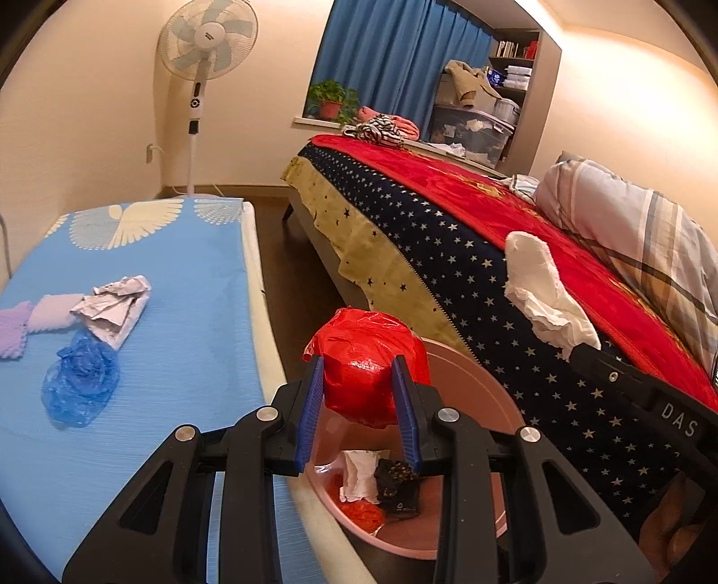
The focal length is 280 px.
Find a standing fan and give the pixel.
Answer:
[209,45]

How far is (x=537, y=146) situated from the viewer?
198.4 centimetres

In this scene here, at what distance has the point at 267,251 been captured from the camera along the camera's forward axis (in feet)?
3.546

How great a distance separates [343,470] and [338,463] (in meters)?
0.013

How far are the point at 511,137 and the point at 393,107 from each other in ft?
3.566

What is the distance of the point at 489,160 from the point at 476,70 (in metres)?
0.925

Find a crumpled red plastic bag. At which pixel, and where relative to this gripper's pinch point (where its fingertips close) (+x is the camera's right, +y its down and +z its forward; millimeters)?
[368,360], offset (4, -5, -9)

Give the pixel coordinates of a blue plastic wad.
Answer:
(81, 387)

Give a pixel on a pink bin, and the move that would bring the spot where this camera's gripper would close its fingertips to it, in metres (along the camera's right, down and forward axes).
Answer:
[485,404], offset (0.157, 0.103, 0.168)

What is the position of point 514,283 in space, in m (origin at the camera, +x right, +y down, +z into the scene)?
(0.098, -0.007, 0.157)

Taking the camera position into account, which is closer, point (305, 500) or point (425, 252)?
point (305, 500)

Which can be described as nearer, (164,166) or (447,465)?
(447,465)

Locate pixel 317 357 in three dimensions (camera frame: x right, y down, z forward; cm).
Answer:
(-1.8, 2.8, 11.7)

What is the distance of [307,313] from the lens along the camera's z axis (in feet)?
2.796

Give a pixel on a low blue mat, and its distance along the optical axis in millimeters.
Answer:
[180, 279], 288 millimeters

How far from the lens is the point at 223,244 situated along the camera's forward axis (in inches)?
14.04

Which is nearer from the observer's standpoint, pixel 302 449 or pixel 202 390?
pixel 302 449

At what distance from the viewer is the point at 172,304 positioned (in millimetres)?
252

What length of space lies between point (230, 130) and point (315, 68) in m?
0.983

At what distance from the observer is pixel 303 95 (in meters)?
1.216

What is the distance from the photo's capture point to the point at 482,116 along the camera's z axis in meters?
1.713

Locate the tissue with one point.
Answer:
(539, 292)

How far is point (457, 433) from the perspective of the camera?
69 mm
